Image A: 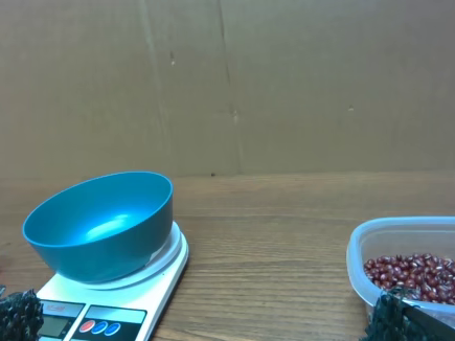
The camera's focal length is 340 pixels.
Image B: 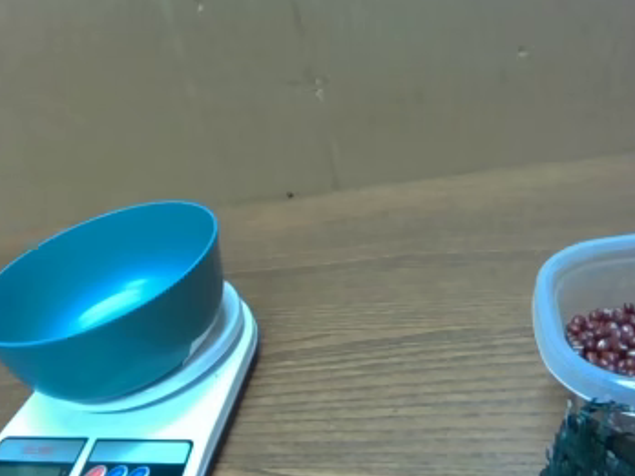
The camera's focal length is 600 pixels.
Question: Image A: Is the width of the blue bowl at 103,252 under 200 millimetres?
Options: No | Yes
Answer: Yes

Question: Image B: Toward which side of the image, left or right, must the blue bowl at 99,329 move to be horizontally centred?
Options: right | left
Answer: right

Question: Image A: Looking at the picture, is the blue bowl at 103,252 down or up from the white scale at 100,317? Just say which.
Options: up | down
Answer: up

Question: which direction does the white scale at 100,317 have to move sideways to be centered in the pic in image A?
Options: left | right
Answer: right

